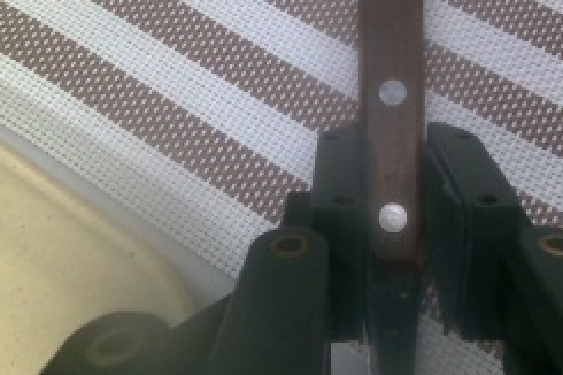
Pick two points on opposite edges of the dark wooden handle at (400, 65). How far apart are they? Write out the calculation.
Physical size ≈ 1.1 cm
Endpoints: (362, 66), (422, 65)
Size in the image = √((422 - 362)² + (66 - 65)²) = 60 px
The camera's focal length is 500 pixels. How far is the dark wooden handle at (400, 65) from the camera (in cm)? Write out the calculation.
Distance = focal length × physical size / size in the image = 500 × 1.1 / 60 = 9.2 cm
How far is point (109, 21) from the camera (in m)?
0.12
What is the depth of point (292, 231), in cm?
7.0
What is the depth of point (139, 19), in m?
0.12
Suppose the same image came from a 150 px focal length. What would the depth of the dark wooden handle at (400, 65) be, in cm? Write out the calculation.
Distance = focal length × physical size / size in the image = 150 × 1.1 / 60 = 2.8 cm
